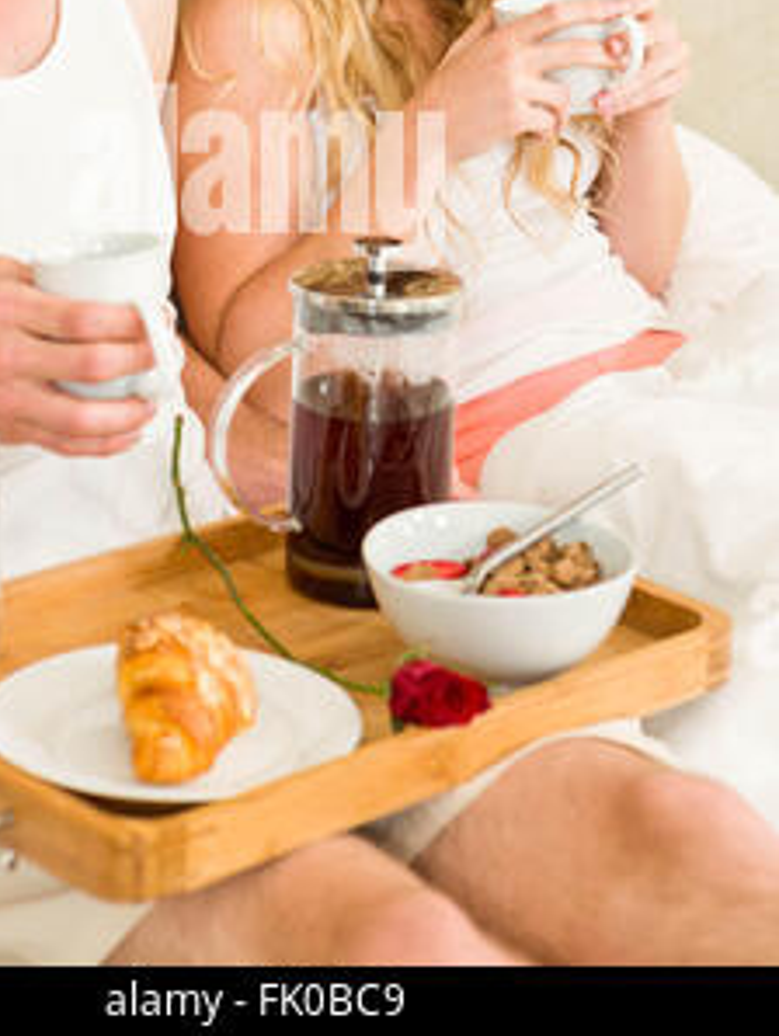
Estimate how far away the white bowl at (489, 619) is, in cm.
184.1
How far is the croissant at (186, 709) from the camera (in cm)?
177.1
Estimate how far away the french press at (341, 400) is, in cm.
196.7
